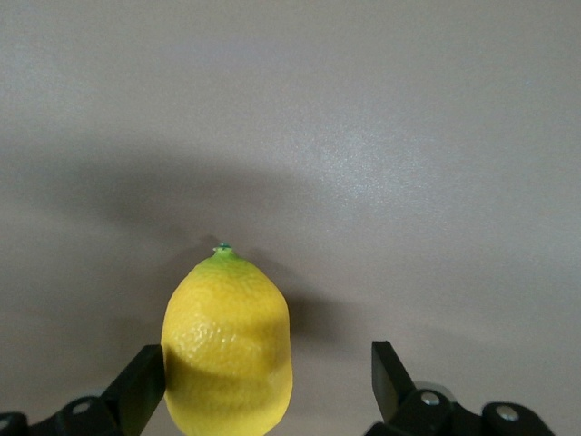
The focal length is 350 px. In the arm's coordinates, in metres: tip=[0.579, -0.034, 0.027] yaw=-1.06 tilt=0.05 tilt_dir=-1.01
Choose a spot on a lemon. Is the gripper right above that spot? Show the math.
Lemon: pixel (224, 331)
Going straight down, the gripper lands at: (269, 347)
Gap right in the picture ≈ -0.016 m
Gap up in the picture ≈ 0.020 m
Picture right, in the arm's axes = (cos(yaw), sin(yaw)) = (cos(-1.06), sin(-1.06)) = (0.489, -0.872)
Picture up, in the arm's axes = (-sin(yaw), cos(yaw)) = (0.872, 0.489)
Move = gap right × picture right + gap up × picture up = -0.016 × (0.489, -0.872) + 0.020 × (0.872, 0.489) = (0.010, 0.024) m
New position = tip + move = (0.579, -0.034) + (0.010, 0.024) = (0.589, -0.010) m
Length of the move = √(0.010² + 0.024²) = 0.026 m
Lined up (within 0.02 m)? 0.026 ≥ 0.02, so no
